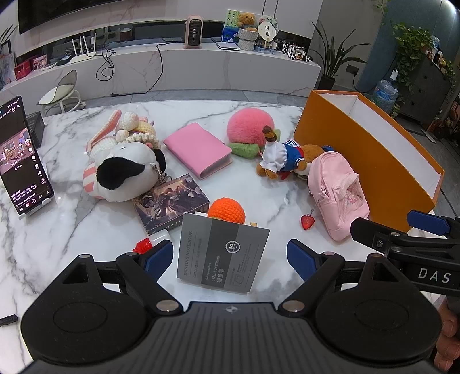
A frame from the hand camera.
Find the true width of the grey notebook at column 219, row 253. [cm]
7.9 centimeters.
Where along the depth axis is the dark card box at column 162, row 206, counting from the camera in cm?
25.5 centimeters.
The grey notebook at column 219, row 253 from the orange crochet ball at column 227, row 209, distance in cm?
4.9 centimeters.
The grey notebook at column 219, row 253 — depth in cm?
20.2 centimeters.
